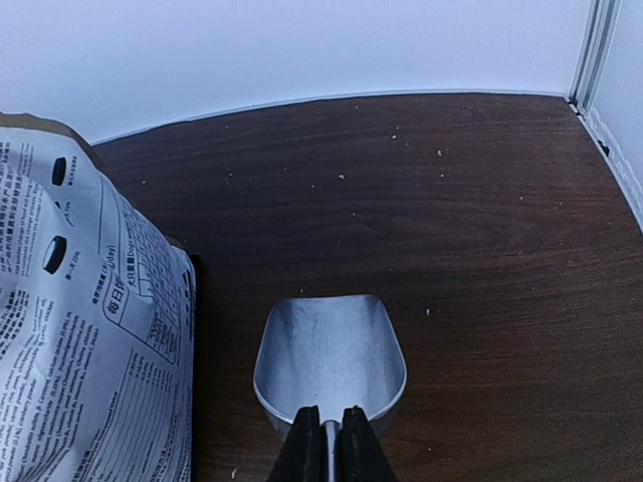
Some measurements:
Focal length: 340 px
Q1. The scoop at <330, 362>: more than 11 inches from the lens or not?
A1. Nope.

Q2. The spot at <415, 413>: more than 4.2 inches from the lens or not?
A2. Yep.

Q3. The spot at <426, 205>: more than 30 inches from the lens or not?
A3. Nope.

